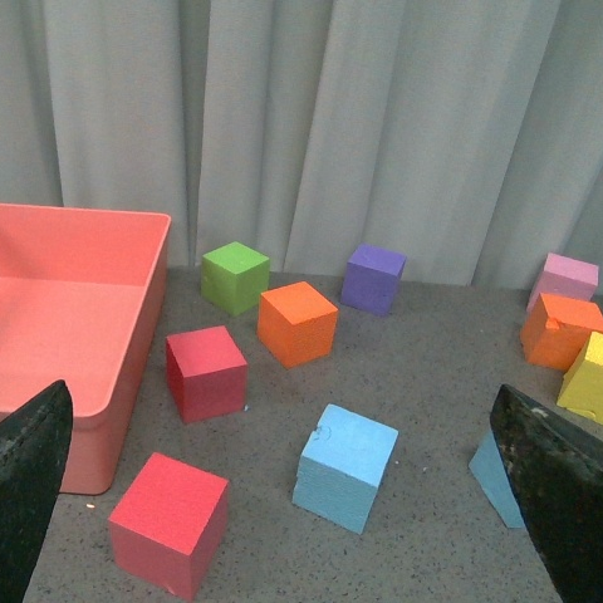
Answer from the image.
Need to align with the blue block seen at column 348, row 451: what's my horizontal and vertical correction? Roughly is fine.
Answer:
3 inches to the right and 8 inches down.
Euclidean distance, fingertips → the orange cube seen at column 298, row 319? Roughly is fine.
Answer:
16 inches.
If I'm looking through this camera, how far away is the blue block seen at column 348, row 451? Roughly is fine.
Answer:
15 inches.
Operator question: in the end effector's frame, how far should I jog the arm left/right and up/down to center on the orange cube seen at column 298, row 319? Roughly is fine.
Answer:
2 inches to the right and 8 inches down.
